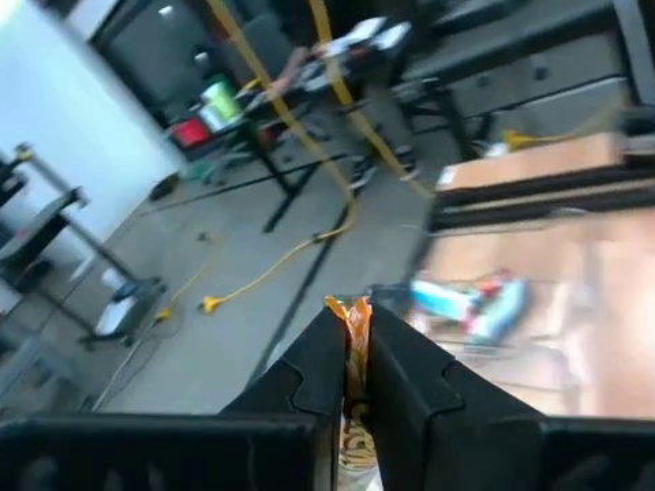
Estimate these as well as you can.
In this photo, of point column 395, row 328 and point column 219, row 281, the one closer to the camera is point column 395, row 328.
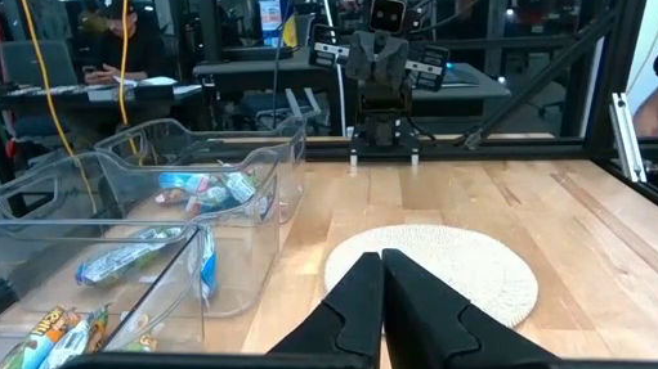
In this photo, of point column 53, row 230 and point column 318, row 237, the one closer to the camera is point column 53, row 230.
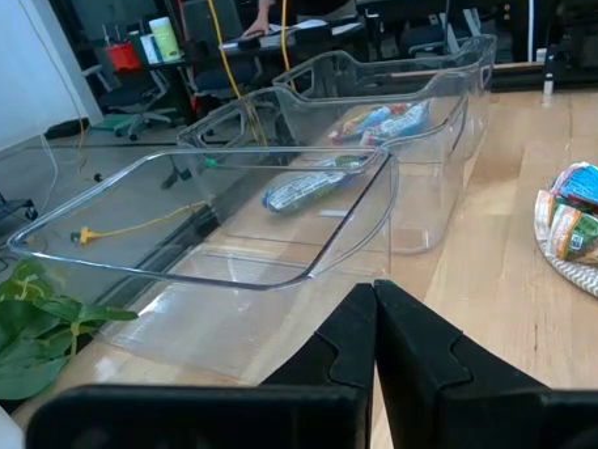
In this photo, of point column 268, row 356 and point column 237, row 56, the one closer to the camera is point column 268, row 356.
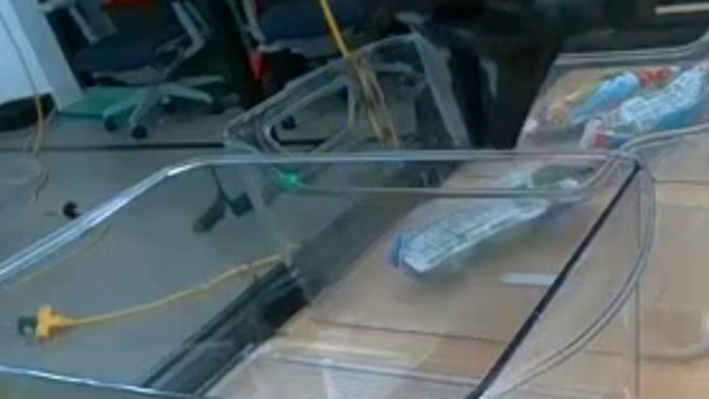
In this photo, of point column 214, row 105 and point column 161, row 275, the one closer to the camera is point column 161, row 275.
